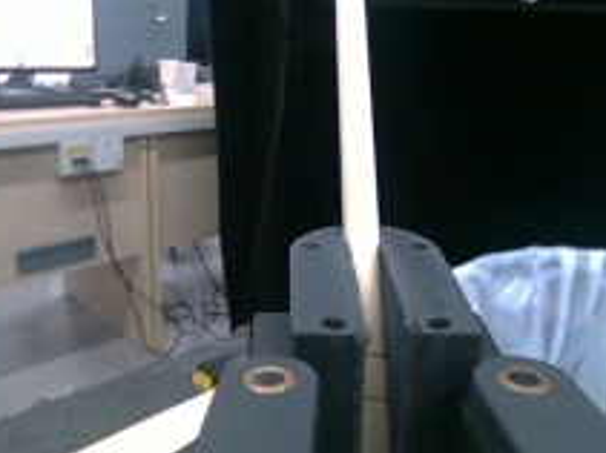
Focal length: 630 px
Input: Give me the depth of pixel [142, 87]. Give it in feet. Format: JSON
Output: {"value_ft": 6.5}
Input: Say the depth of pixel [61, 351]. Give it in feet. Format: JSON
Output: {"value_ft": 6.3}
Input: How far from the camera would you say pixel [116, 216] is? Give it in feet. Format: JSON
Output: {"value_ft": 5.6}
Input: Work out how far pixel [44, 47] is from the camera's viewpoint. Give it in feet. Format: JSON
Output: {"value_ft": 6.0}
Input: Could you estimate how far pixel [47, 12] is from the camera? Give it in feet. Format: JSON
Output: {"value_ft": 5.9}
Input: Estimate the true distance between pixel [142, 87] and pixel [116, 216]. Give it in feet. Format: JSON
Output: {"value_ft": 1.6}
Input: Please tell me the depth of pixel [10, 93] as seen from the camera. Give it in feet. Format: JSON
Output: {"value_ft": 5.7}
